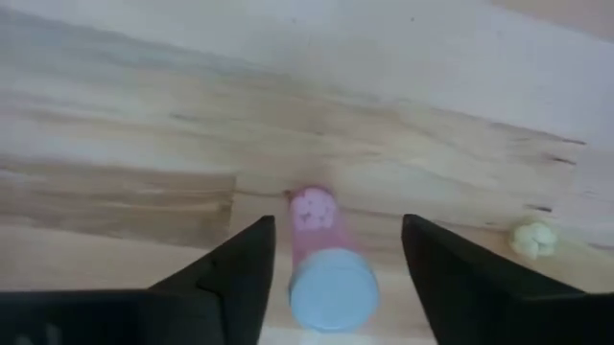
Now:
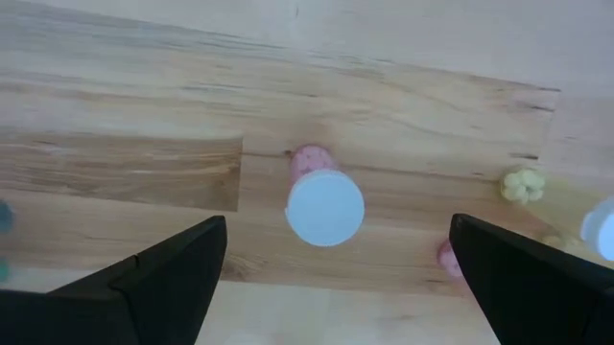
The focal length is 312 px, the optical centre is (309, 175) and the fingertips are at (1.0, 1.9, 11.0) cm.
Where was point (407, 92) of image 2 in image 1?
[424, 135]
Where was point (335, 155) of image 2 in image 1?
[338, 199]
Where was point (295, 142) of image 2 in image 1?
[295, 182]
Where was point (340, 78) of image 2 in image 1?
[351, 115]
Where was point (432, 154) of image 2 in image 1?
[443, 202]
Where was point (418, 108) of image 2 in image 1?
[434, 153]
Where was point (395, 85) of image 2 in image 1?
[412, 127]
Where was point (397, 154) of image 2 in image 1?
[406, 200]
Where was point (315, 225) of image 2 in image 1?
[320, 314]
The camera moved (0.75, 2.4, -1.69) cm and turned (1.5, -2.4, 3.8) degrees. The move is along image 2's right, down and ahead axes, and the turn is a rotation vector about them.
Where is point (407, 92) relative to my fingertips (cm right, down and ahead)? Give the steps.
Match in image 1: (424, 135)
Lens distortion: small
With the camera's turn undone = (424, 135) rotated by (-1.5, 2.4, -3.8) degrees = (436, 135)
Shift in y = 135 - 92 = 43 px
Pixels from centre = 135 - 175 = -40 px
Depth = (focal length * move down - pixels from centre * move ahead) / shift = (312 * 2.4 - (-40) * (-1.69)) / 43 = (748.8 - 67.6) / 43 = 681.2 / 43 = 15.8 cm
Right of the camera = (x - centre x) * depth / focal length = (407 - 309) * 15.8 / 312 = 5.0 cm
Down from the camera = (y - centre y) * depth / focal length = (92 - 175) * 15.8 / 312 = -4.2 cm
Offset = (right, down, depth) - fingertips = (5.0, -4.2, 15.8) - (1.0, 1.9, 11.0) = (4.0, -6.1, 4.8) cm
Between the fingers? no
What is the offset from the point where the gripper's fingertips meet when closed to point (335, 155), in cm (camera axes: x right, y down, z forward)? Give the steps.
Match in image 1: (338, 199)
Lens distortion: small
With the camera's turn undone = (338, 199) rotated by (-1.5, 2.4, -3.8) degrees = (353, 205)
Shift in y = 205 - 155 = 50 px
Pixels from centre = 205 - 175 = 30 px
Depth = (focal length * move down - pixels from centre * move ahead) / shift = (312 * 2.4 - 30 * (-1.69)) / 50 = (748.8 - (-50.7)) / 50 = 799.5 / 50 = 16.0 cm
Right of the camera = (x - centre x) * depth / focal length = (335 - 309) * 16.0 / 312 = 1.3 cm
Down from the camera = (y - centre y) * depth / focal length = (155 - 175) * 16.0 / 312 = -1.0 cm
Offset = (right, down, depth) - fingertips = (1.3, -1.0, 16.0) - (1.0, 1.9, 11.0) = (0.3, -2.9, 5.0) cm
Between the fingers? no
